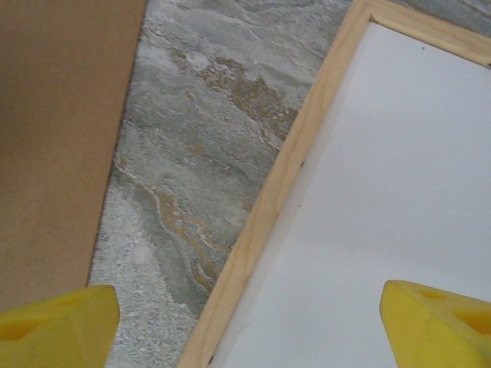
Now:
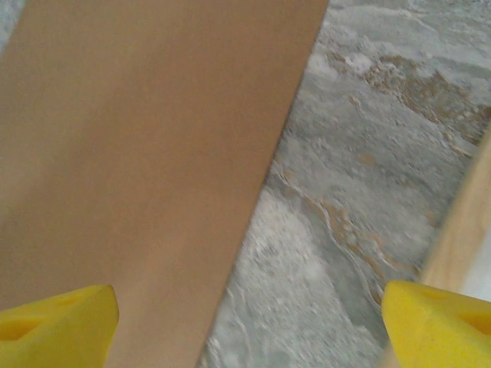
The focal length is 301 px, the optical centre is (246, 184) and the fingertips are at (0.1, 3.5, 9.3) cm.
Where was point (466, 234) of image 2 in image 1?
[263, 216]
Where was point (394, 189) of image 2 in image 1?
[218, 178]
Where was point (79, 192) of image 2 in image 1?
out of view
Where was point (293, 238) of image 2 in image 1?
[124, 224]
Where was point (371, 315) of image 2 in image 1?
[191, 292]
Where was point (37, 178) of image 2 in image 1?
out of view
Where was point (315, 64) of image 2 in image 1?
[159, 58]
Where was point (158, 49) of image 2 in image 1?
out of view
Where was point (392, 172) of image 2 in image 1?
[218, 162]
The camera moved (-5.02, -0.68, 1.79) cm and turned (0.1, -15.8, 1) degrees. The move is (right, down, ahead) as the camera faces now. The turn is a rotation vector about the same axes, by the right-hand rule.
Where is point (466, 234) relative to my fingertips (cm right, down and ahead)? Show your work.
In image 1: (263, 216)
Lens distortion: small
Without the rotation = (263, 216) rotated by (-0.1, 15.8, -1) degrees = (350, 217)
Shift in x = 350 - 466 = -116 px
Pixels from centre = 350 - 246 = 104 px
Depth = (focal length * move right - pixels from centre * move ahead) / shift = (301 * (-5.02) - 104 * 1.79) / (-116) = (-1511.02 - 186.16) / (-116) = -1697.18 / (-116) = 14.6 cm
Right of the camera ≈ 10.8 cm
Down from the camera ≈ 2.5 cm
From the fingertips = (right, down, depth) - fingertips = (10.8, 2.5, 14.6) - (0.1, 3.5, 9.3) = (10.7, -1.0, 5.3) cm
Would the fingertips close on that exact spot? no
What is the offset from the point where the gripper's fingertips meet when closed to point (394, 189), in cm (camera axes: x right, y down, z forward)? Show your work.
In image 1: (218, 178)
Lens distortion: small
Without the rotation = (218, 178) rotated by (-0.1, 15.8, -1) degrees = (302, 178)
Shift in x = 302 - 394 = -92 px
Pixels from centre = 302 - 246 = 56 px
Depth = (focal length * move right - pixels from centre * move ahead) / shift = (301 * (-5.02) - 56 * 1.79) / (-92) = (-1511.02 - 100.24) / (-92) = -1611.26 / (-92) = 17.5 cm
Right of the camera = (x - centre x) * depth / focal length = (394 - 246) * 17.5 / 301 = 8.6 cm
Down from the camera = (y - centre y) * depth / focal length = (189 - 184) * 17.5 / 301 = 0.3 cm
From the fingertips = (right, down, depth) - fingertips = (8.6, 0.3, 17.5) - (0.1, 3.5, 9.3) = (8.5, -3.2, 8.2) cm
Would the fingertips close on that exact spot? no
